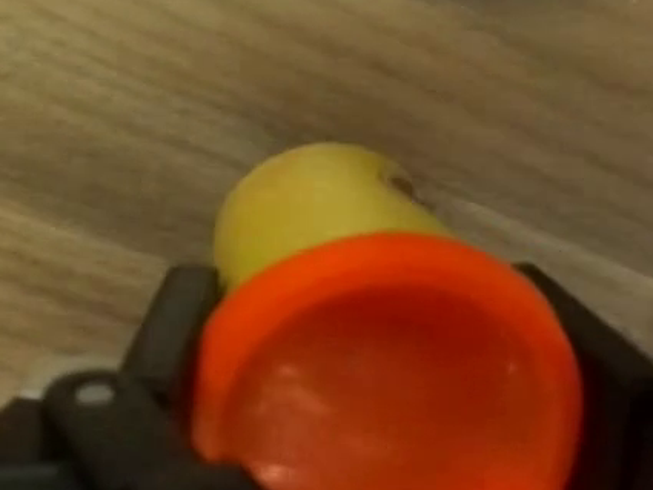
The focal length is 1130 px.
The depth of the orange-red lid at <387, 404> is 156 millimetres.
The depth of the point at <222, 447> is 147 millimetres.
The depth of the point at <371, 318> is 153 millimetres.
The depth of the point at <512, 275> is 149 millimetres.
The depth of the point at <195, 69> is 205 millimetres.
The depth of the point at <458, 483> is 155 millimetres.
